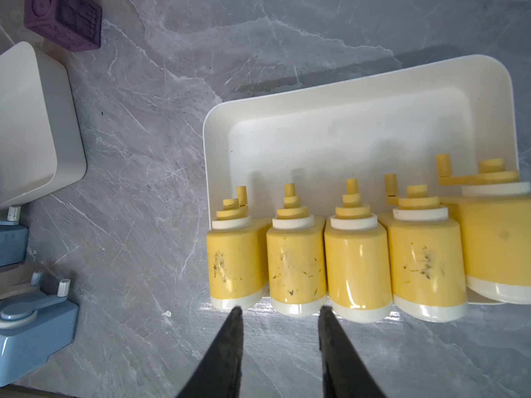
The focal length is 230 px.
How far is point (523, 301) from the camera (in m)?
0.139
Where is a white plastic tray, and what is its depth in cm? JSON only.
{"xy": [364, 128], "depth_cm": 24.1}
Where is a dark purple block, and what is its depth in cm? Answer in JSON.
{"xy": [61, 14], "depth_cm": 28.7}
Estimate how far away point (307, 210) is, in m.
0.189
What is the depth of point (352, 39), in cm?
24.7
